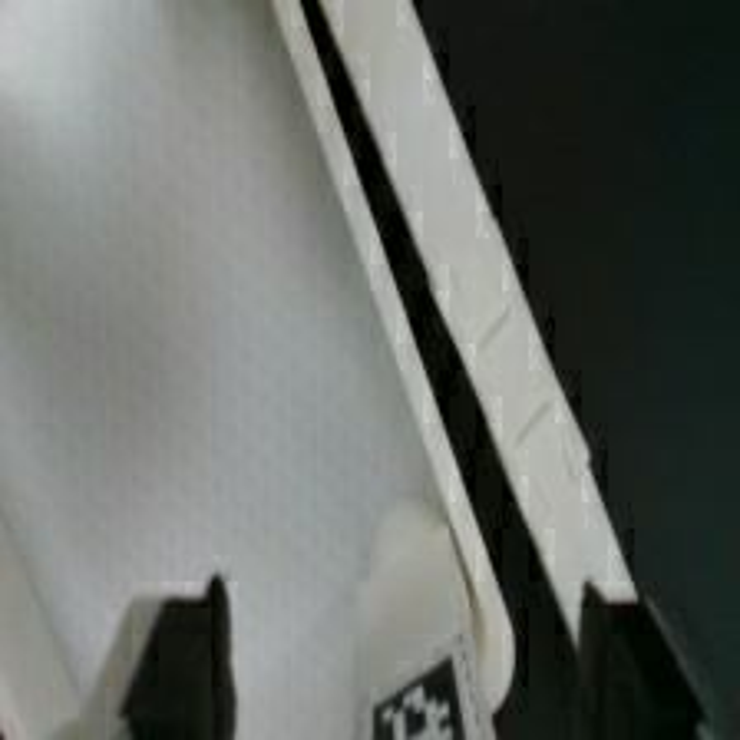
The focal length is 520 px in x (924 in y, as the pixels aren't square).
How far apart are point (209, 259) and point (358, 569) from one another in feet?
0.27

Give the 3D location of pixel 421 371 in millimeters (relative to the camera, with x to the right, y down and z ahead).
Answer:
(14, 1, 164)

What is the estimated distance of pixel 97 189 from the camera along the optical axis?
0.18 metres

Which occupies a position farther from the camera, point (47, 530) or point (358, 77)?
point (47, 530)

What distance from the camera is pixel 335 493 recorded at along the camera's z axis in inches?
7.40

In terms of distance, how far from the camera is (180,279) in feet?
0.59

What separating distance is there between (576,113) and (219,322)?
0.13m

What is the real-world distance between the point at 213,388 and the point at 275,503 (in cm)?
3.2

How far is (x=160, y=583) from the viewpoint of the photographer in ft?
0.62

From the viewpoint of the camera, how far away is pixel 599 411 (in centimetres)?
18.5

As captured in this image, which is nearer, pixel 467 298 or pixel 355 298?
pixel 467 298

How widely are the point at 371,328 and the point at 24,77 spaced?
0.12m

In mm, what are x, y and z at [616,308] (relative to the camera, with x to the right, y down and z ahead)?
(84, -11, 182)

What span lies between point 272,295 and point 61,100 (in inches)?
3.05

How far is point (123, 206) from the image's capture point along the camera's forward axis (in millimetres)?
177

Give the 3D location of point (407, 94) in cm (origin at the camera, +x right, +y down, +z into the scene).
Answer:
(0.9, -4.3, 14.8)

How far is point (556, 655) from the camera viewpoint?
19.5 centimetres

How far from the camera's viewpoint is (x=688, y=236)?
18.0 centimetres

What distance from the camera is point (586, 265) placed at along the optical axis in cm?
18.0

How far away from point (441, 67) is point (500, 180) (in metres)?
0.03
